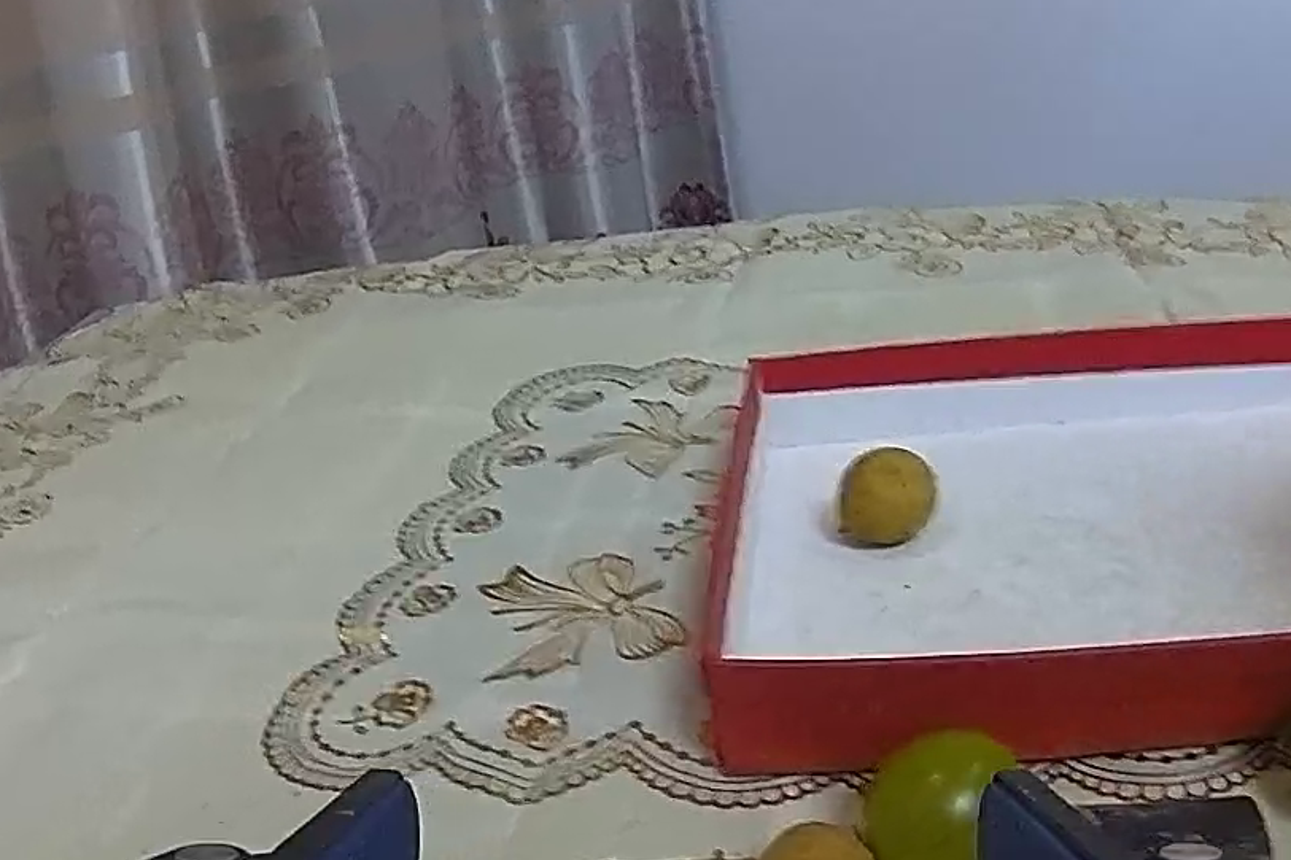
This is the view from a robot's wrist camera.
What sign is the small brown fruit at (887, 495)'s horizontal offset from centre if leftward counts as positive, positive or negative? Negative.
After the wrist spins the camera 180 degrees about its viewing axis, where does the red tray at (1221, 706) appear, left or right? Left.
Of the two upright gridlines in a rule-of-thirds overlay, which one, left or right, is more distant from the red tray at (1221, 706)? Left.
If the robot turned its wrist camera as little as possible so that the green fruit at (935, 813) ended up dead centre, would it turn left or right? Right.
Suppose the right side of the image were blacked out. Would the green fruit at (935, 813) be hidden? Yes.
